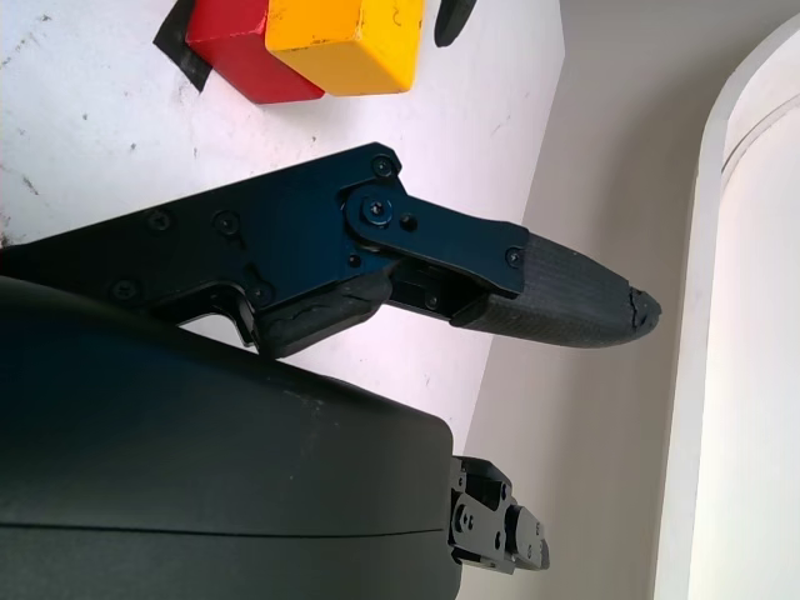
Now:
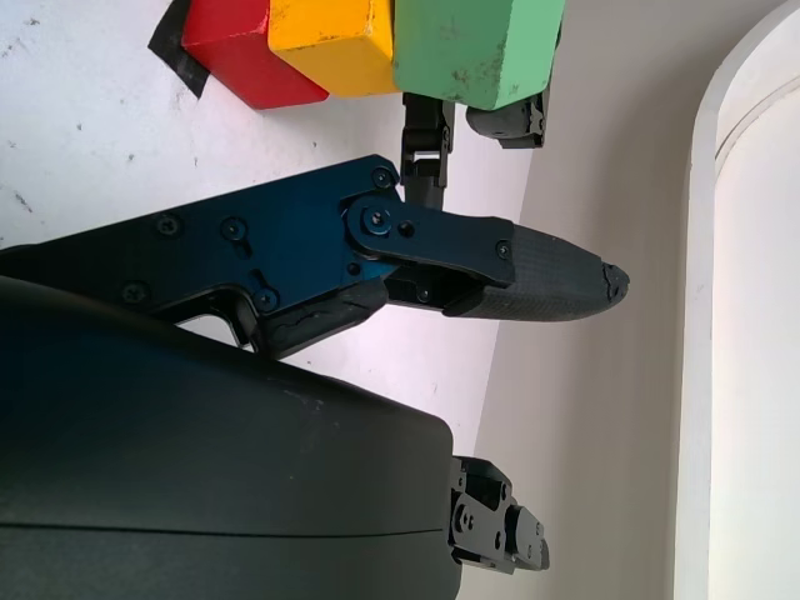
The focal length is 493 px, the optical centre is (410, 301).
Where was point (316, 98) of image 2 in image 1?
[313, 95]
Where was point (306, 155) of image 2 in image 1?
[305, 149]
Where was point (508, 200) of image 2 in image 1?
[511, 201]
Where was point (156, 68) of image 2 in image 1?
[160, 62]
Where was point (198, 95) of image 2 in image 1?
[199, 89]
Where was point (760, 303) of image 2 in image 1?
[761, 313]
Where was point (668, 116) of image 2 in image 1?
[678, 122]
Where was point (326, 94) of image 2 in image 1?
[322, 92]
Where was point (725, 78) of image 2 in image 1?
[737, 86]
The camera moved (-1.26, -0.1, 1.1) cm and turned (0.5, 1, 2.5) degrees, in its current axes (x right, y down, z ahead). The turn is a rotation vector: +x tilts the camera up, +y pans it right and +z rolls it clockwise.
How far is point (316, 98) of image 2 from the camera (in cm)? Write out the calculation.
Match in image 1: (313, 95)
Lens distortion: small
Without the rotation = (313, 95) rotated by (-0.5, -1, -2.5) degrees = (296, 104)
Parallax in x = 296 - 316 = -20 px
Pixels from centre = 296 - 410 = -114 px
Depth = (focal length * move right - pixels from centre * move ahead) / parallax = (493 * (-1.26) - (-114) * 1.1) / (-20) = (-621.18 - (-125.4)) / (-20) = -495.78 / (-20) = 24.8 cm
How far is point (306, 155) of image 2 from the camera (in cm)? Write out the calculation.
Match in image 1: (305, 149)
Lens distortion: small
Without the rotation = (305, 149) rotated by (-0.5, -1, -2.5) degrees = (290, 158)
Parallax in x = 290 - 306 = -16 px
Pixels from centre = 290 - 410 = -120 px
Depth = (focal length * move right - pixels from centre * move ahead) / parallax = (493 * (-1.26) - (-120) * 1.1) / (-16) = (-621.18 - (-132)) / (-16) = -489.18 / (-16) = 30.6 cm
